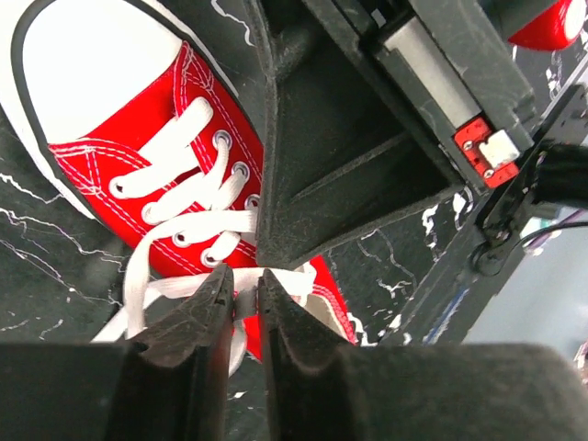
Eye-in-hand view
Is the red shoe at column 550, row 34 still farther away than 3 in along the line the tool tip is pointing?
Answer: Yes.
By how much, and which way, is the red shoe at column 550, row 34 off to the side of the gripper (inches)? No need to be exact.
Answer: Right: 7 in.
